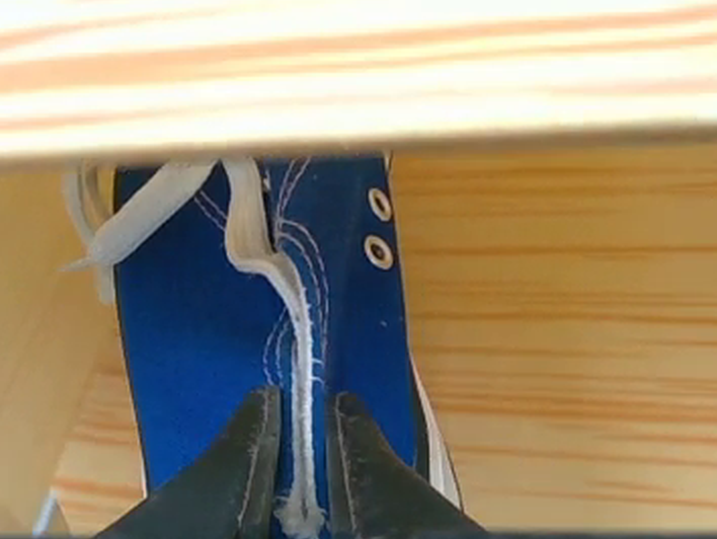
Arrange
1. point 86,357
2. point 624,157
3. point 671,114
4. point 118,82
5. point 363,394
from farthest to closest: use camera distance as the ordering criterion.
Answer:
point 624,157 > point 86,357 > point 363,394 > point 118,82 > point 671,114

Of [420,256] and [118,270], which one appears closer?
[118,270]

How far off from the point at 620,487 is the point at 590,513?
1.2 cm

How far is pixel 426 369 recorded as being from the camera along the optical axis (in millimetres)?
260

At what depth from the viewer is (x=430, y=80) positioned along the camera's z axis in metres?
0.089

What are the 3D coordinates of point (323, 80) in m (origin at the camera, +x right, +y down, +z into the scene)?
(-0.004, -0.022, 0.093)

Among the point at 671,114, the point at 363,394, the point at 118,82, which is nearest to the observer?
the point at 671,114

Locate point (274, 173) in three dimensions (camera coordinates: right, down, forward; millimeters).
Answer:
(-18, -21, 172)

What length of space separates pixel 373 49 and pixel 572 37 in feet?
0.073

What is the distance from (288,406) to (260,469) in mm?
34

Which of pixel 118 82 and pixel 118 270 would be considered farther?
pixel 118 270

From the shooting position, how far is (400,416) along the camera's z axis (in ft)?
0.504

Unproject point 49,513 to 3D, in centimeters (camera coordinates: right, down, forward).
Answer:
(-10.0, 7.9, 24.8)

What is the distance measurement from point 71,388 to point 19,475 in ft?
0.124

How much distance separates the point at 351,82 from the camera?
0.302 ft

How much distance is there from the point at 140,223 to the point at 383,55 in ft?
0.369

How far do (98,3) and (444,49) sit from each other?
5.7 centimetres

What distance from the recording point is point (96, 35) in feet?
0.366

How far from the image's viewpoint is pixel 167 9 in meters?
0.113

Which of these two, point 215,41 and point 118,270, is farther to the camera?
point 118,270

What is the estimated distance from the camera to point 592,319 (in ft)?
0.861

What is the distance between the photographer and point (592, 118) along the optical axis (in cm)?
8.0

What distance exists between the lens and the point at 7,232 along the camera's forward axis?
239 mm
